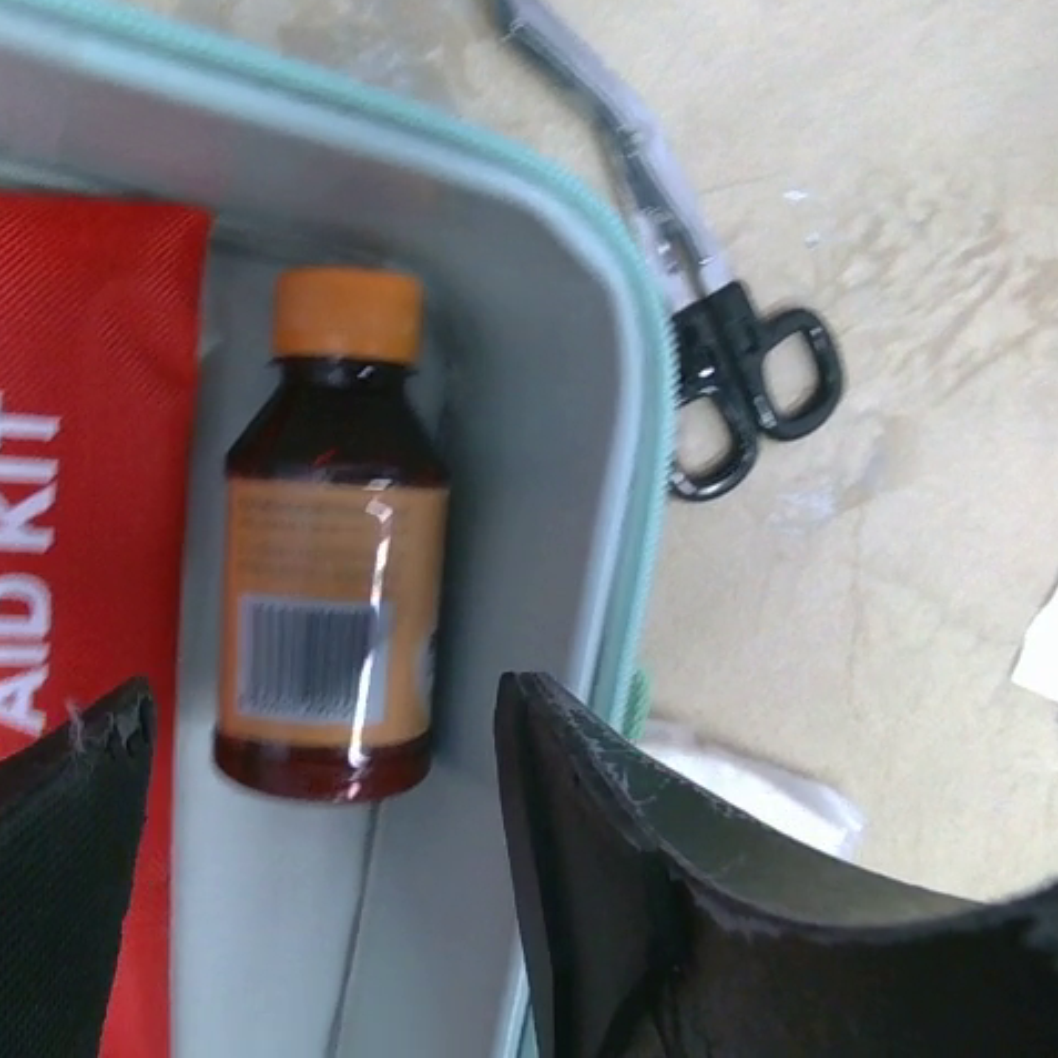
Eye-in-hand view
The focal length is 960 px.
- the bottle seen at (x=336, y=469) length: 0.097 meters
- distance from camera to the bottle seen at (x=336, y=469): 0.170 meters
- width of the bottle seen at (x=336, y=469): 0.040 meters
